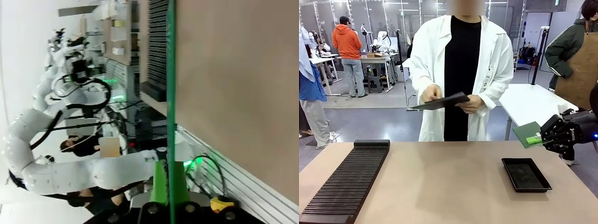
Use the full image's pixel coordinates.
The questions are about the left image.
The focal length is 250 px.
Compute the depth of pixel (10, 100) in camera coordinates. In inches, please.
180.9 inches.
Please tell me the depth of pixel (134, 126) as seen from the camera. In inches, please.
87.0 inches.
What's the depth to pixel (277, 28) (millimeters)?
348 millimeters.
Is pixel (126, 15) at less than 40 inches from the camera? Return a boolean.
False
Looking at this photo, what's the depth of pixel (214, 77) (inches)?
21.2 inches.
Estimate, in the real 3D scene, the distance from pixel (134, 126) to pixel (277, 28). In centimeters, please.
190.9 centimeters.
